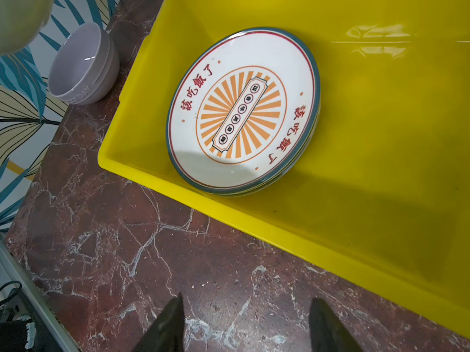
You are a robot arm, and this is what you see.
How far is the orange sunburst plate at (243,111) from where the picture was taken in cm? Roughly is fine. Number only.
30
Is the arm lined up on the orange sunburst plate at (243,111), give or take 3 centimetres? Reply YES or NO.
YES.
